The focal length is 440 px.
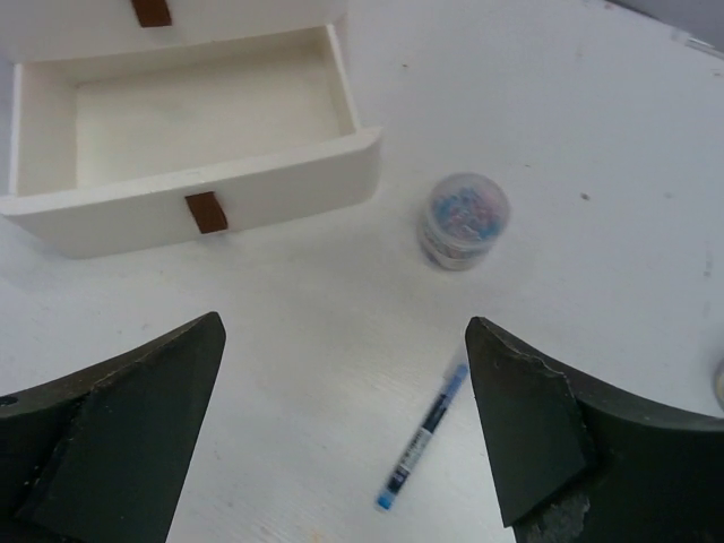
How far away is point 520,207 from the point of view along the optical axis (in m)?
0.376

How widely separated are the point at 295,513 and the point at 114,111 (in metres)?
0.370

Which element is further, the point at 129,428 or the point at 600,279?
the point at 600,279

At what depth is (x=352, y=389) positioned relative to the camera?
0.323m

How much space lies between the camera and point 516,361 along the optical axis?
104mm

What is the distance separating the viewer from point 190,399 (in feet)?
0.401

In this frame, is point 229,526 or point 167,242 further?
point 167,242

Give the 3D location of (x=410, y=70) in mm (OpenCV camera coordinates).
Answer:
(46, -200, 426)

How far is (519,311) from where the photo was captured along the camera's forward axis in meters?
0.345

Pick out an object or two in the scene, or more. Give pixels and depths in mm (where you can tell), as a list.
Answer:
- clear jar (464,218)
- blue pen (424,434): 312 mm

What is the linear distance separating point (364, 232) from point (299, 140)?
0.343ft

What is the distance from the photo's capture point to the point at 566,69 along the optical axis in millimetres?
429

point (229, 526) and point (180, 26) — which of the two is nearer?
point (229, 526)

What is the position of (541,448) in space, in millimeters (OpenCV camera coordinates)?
(37, 35, 90)

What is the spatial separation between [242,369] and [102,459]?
25.2cm

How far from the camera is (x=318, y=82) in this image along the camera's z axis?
0.407m

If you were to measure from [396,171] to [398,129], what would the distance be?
4.4cm

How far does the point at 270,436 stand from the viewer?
12.28 inches
